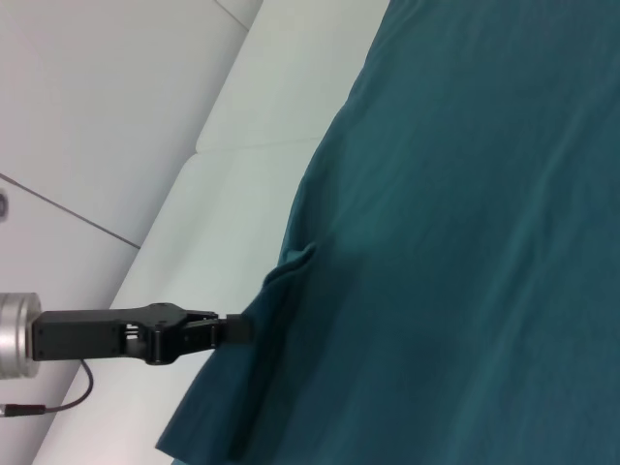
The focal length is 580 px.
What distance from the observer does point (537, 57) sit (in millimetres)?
459

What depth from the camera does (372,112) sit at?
581 mm

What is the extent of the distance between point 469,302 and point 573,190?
9.9 cm

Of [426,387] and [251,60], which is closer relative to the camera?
[426,387]

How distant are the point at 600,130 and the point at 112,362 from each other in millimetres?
599

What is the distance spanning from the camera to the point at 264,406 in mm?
495

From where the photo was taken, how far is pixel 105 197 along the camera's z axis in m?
0.803

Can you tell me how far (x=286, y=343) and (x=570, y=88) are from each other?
11.86 inches

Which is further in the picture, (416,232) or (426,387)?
(416,232)

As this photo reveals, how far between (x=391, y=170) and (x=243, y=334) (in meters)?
0.195

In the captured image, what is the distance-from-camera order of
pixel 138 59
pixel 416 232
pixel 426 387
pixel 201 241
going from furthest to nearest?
pixel 138 59
pixel 201 241
pixel 416 232
pixel 426 387

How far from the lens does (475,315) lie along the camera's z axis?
0.391m

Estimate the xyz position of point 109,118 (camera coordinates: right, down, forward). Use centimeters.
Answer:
(-27.7, -15.6, 79.4)

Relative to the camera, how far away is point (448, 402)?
0.376m

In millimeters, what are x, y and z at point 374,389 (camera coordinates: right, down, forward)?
(42, 112, 422)

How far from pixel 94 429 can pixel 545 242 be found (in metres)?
0.554

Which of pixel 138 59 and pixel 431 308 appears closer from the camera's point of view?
pixel 431 308

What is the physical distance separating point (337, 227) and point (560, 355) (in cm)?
24.3

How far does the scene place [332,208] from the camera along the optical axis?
1.817 feet

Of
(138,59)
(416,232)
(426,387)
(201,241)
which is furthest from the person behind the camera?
(138,59)

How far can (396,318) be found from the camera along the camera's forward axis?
1.434ft

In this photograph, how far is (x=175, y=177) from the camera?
86.2cm

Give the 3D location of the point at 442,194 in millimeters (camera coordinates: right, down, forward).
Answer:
(99, -32, 463)
